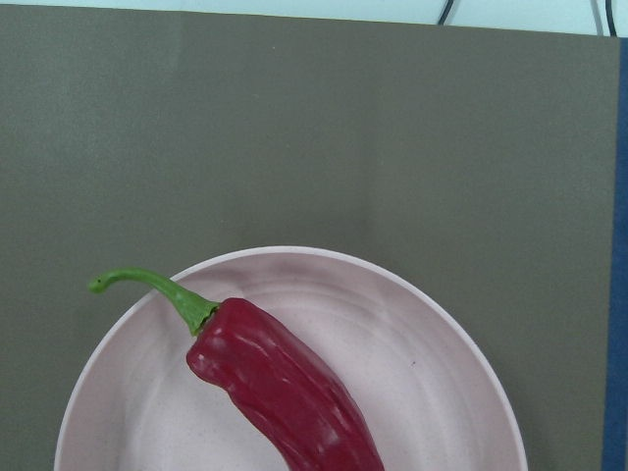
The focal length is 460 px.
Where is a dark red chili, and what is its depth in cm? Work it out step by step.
Position in the image: (276, 380)
Opposite edges: (225, 389), (283, 325)
Span in the image = √((283 - 225)² + (389 - 325)²) = 86 px
Actual span ≈ 3.6 cm
Distance from the camera = focal length × actual span / span in the image = 460 × 3.6 / 86 = 19.3 cm
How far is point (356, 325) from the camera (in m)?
0.216
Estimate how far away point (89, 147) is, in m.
0.249
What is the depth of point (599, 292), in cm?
21.3
